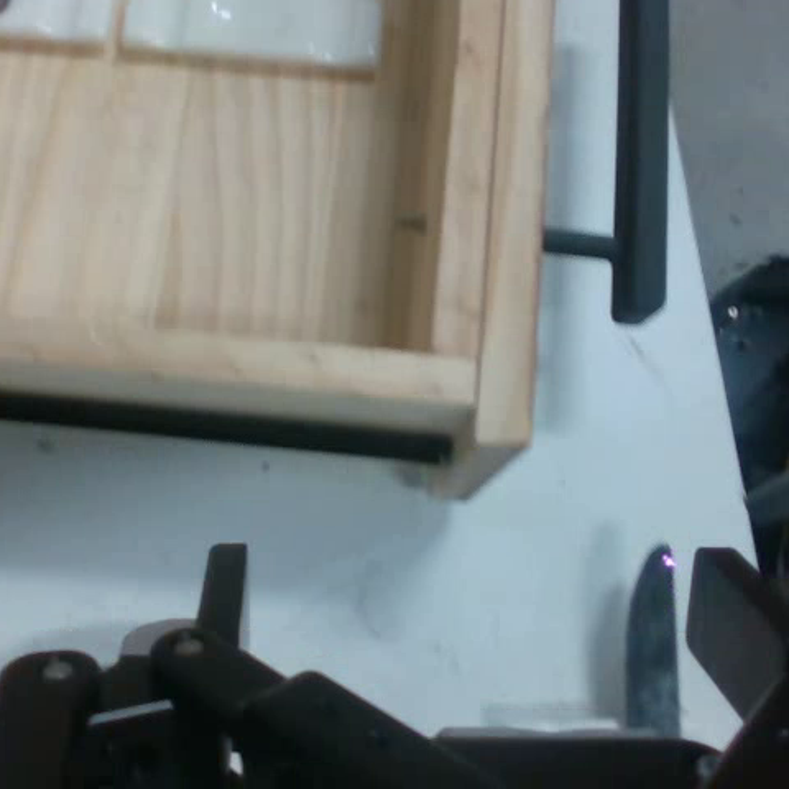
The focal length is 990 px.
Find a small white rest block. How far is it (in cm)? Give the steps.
Position in the image: (334, 33)
Edges: (124, 35), (380, 35)
Apparent size = 380 - 124 = 256 px
Actual size ≈ 11.1 cm
Distance from the camera = focal length · actual size / apparent size = 990 · 11.1 / 256 = 42.9 cm
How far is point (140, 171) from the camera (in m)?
0.425
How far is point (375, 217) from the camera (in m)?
0.418
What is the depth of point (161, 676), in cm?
12.6
